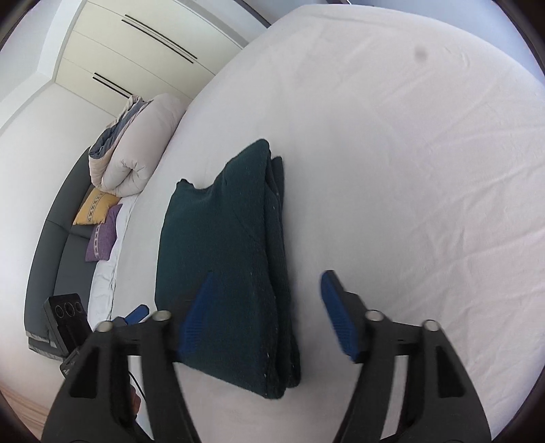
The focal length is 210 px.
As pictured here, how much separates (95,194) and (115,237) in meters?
0.61

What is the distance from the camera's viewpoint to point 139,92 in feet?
6.74

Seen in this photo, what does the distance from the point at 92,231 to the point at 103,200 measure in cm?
30.0

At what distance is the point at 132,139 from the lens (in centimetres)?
100.0

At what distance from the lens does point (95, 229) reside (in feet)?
4.28

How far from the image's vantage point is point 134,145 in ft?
3.28

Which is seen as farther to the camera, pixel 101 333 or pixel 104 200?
pixel 104 200

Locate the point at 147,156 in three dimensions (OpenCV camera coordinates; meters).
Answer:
(-0.693, -0.387, 1.050)

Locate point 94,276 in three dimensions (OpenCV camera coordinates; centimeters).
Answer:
(-126.4, 39.4, 113.5)

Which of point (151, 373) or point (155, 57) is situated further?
point (155, 57)

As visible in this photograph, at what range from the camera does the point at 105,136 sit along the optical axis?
1041 mm

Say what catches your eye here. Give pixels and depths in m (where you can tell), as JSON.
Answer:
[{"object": "grey headboard", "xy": [61, 256]}, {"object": "rolled duvet", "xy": [136, 147], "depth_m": 1.006}, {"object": "white sheet", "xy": [409, 170]}]

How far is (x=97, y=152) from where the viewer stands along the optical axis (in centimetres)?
101.9

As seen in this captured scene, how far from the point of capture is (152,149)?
3.514 feet

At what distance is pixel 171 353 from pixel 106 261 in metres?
1.58

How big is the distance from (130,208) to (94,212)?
1.435 ft

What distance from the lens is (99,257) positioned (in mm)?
1194

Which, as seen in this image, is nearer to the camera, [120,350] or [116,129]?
[120,350]
